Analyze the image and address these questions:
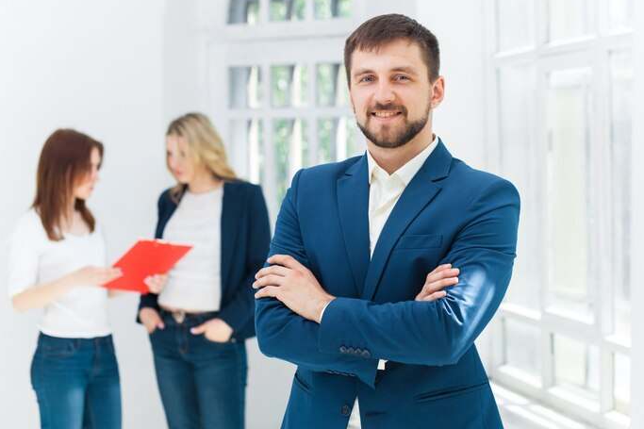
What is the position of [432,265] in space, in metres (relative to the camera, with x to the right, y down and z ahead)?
(0.24, 0.11, 1.79)

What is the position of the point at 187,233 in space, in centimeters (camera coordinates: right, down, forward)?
(-55, 8, 335)

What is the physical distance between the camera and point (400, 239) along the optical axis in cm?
179

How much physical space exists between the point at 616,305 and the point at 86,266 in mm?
1906

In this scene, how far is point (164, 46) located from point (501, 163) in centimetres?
192

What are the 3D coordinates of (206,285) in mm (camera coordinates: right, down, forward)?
(-456, 281, 3254)

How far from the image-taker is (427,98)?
1.87 metres

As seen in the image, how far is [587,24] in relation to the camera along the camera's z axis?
9.19 ft

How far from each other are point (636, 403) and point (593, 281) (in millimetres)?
688

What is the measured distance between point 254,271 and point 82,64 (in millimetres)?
1536

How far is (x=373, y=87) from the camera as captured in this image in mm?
1841

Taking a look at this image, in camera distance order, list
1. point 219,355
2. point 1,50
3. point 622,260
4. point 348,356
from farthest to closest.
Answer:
point 1,50, point 219,355, point 622,260, point 348,356

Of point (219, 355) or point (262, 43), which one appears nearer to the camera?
point (219, 355)

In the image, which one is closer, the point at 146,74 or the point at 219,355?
the point at 219,355

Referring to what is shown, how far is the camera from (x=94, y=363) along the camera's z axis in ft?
10.0

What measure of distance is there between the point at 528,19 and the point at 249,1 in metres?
1.74

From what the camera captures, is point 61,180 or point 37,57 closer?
point 61,180

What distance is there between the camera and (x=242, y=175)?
4516mm

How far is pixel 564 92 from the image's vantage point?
295cm

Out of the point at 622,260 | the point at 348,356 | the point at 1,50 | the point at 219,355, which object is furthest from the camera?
the point at 1,50

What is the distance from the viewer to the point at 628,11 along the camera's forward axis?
2.61m

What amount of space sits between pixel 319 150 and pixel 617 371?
2011 mm

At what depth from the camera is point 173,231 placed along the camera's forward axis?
3.38 meters
